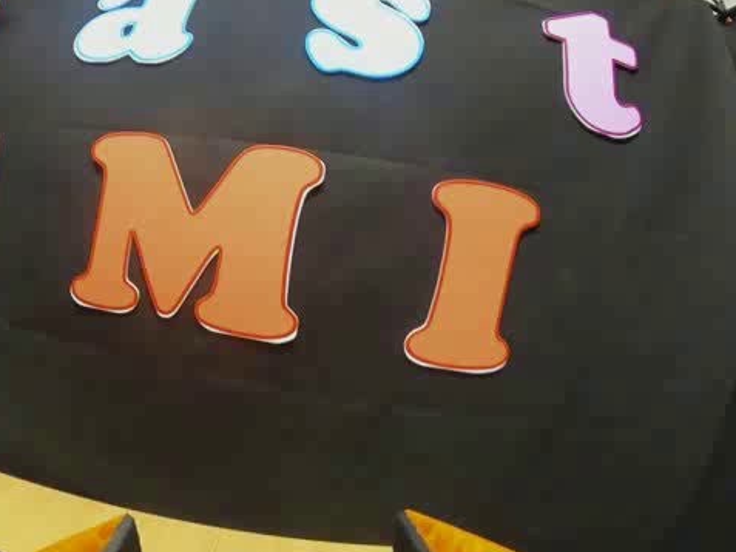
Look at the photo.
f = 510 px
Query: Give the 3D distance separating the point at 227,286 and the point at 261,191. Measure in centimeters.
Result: Roughly 16.0 cm.
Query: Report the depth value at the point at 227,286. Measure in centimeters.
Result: I'd say 68.0 cm.
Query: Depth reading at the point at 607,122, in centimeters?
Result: About 73.8 cm.
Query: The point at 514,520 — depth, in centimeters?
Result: About 75.3 cm.
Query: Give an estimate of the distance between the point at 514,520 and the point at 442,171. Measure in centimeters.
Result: Straight line: 66.9 cm.
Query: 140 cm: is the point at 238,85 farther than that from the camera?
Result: No.
